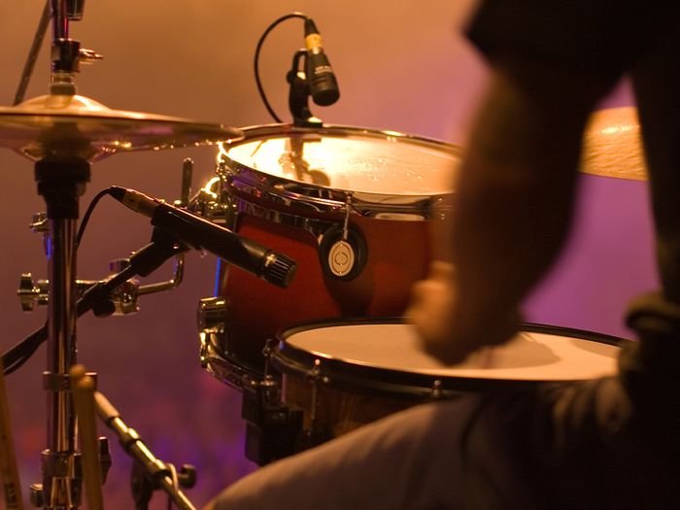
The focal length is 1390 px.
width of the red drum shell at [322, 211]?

0.3 m

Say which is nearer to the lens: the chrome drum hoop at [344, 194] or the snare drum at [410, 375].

the snare drum

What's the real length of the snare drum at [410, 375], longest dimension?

0.3 m

